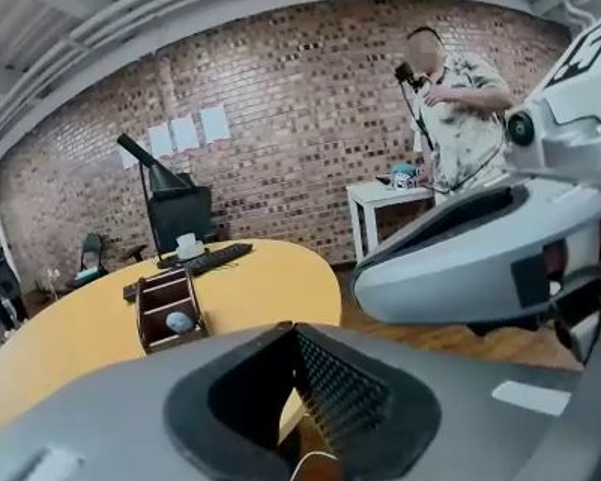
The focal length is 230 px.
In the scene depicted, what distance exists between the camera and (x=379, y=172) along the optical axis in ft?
5.820

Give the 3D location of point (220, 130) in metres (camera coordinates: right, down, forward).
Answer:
(-0.667, -0.910, 1.673)

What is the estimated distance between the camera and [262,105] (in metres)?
1.610

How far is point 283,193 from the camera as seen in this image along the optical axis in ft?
6.046

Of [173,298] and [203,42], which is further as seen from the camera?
[203,42]

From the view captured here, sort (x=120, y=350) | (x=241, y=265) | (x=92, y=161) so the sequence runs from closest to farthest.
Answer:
(x=120, y=350)
(x=241, y=265)
(x=92, y=161)

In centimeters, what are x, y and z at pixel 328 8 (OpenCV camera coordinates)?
(25.7, -191.1, 131.5)

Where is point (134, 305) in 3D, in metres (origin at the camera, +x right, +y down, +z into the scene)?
(-0.455, 0.192, 0.537)

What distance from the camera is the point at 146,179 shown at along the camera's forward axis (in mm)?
1828

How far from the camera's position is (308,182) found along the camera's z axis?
1812 millimetres

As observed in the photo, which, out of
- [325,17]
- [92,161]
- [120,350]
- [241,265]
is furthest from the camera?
[92,161]

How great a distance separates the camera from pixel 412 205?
1.846m

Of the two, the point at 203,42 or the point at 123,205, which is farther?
the point at 123,205

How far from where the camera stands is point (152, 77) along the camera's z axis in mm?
1498

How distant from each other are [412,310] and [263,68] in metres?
2.027

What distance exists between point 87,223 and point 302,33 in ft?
9.641

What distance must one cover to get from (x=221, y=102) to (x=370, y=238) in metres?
1.573

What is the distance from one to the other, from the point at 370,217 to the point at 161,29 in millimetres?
2441

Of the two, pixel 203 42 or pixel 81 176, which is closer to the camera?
pixel 203 42

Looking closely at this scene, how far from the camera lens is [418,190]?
1.227 meters

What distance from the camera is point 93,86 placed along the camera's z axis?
4.851ft

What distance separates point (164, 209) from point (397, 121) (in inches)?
78.12

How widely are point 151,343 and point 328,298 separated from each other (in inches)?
12.80
